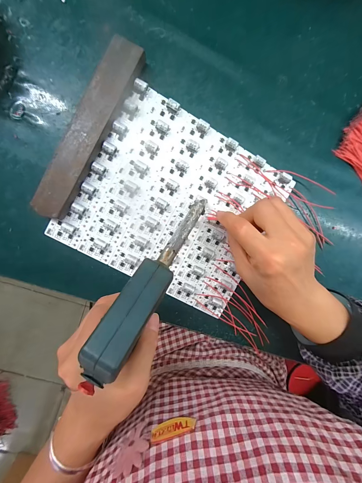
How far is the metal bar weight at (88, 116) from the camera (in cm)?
23.5
